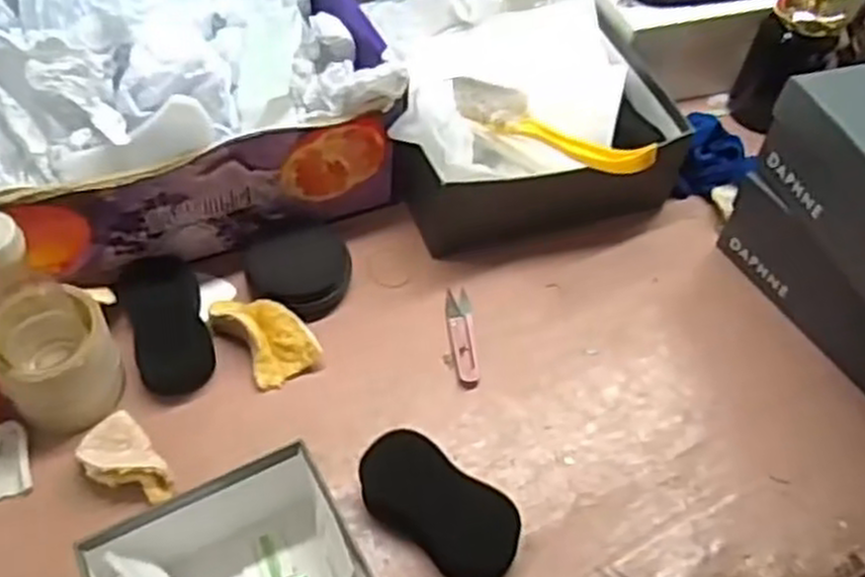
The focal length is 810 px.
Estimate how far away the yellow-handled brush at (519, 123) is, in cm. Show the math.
Opposite edges: (454, 93), (652, 165)
Physical size across the line of sight ≈ 18.9 cm
Size in the image = √((652 - 454)² + (165 - 93)²) = 211 px
Distance = focal length · physical size / size in the image = 810 · 18.9 / 211 = 72.6 cm
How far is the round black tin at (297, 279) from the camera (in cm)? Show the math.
Opposite edges: (243, 273), (352, 273)
Physical size across the line of sight ≈ 9.6 cm
Size in the image = 352 - 243 = 109 px
Distance = focal length · physical size / size in the image = 810 · 9.6 / 109 = 71.3 cm
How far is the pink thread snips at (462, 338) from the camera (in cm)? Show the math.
Opposite edges: (455, 287), (468, 389)
Physical size across the line of sight ≈ 8.9 cm
Size in the image = √((468 - 455)² + (389 - 287)²) = 103 px
Distance = focal length · physical size / size in the image = 810 · 8.9 / 103 = 70.0 cm
